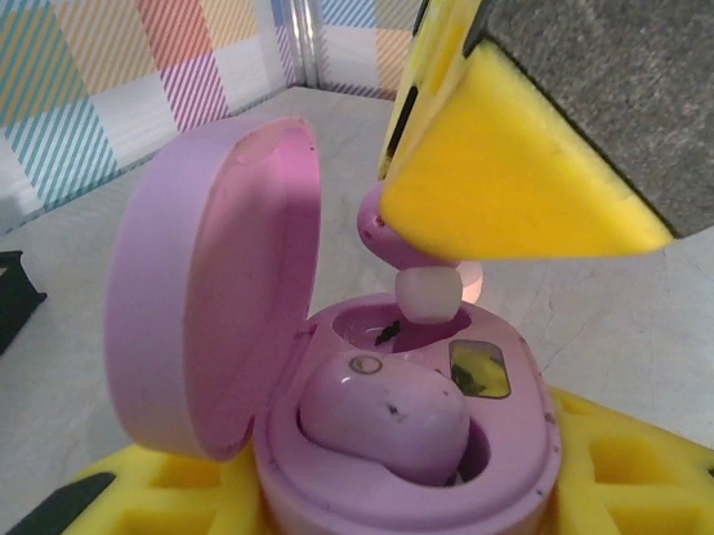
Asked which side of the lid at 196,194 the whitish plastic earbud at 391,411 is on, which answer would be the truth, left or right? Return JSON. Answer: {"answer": "right"}
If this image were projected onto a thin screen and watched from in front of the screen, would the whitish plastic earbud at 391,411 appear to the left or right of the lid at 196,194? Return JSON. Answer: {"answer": "right"}
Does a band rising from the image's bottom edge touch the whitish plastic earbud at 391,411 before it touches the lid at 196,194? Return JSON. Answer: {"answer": "yes"}
